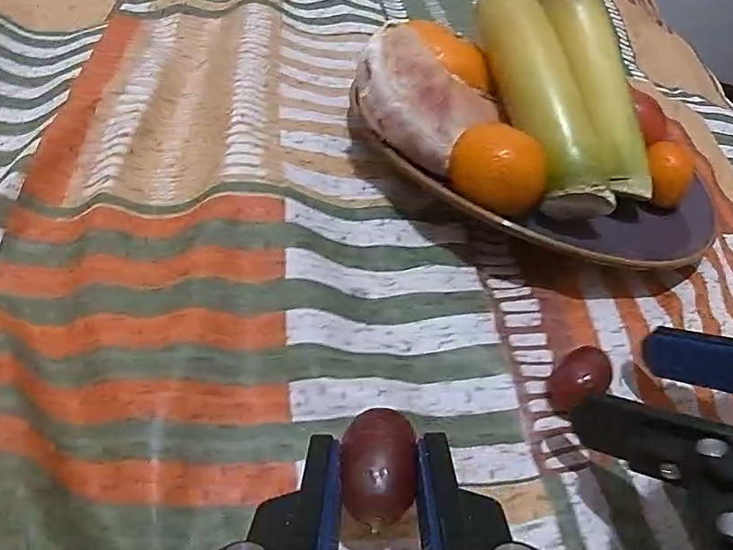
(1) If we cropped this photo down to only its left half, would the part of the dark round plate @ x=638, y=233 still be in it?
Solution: No
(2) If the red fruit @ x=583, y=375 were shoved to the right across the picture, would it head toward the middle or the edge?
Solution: The edge
